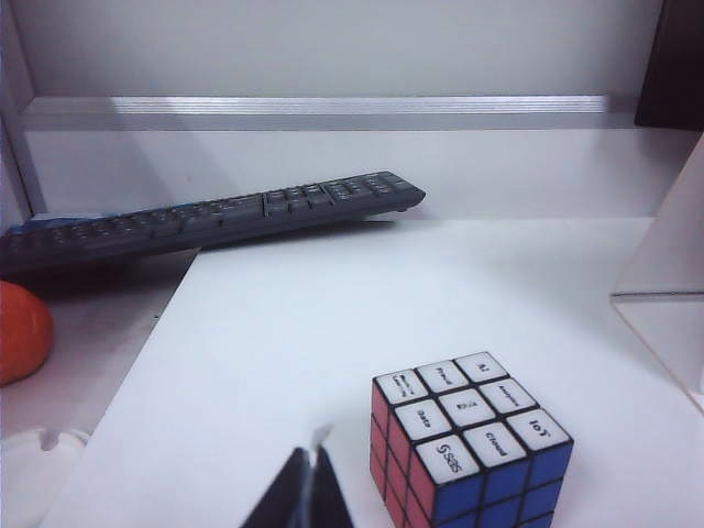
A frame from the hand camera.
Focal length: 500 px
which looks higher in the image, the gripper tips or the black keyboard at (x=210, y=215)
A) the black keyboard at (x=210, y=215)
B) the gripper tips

A

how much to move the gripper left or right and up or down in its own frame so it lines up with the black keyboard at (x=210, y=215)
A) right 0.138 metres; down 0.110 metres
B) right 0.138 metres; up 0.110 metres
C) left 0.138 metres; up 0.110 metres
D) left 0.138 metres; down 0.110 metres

D

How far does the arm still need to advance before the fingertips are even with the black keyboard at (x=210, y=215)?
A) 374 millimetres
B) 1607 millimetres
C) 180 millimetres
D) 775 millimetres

A

